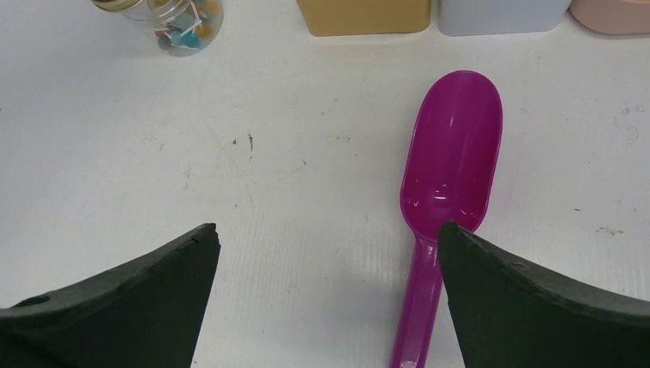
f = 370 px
| the spot at [364, 179] distance to camera | 0.307 metres |
| the spot at [134, 303] distance to camera | 0.086 metres |
| the spot at [314, 96] distance to camera | 0.338 metres |
| the spot at [289, 81] distance to camera | 0.348 metres |
| the spot at [364, 239] distance to camera | 0.295 metres |
| the spot at [332, 239] distance to camera | 0.301 metres |
| the spot at [460, 299] camera distance | 0.123 metres |
| line length the spot at [364, 239] to the spot at [460, 299] | 0.173 metres |
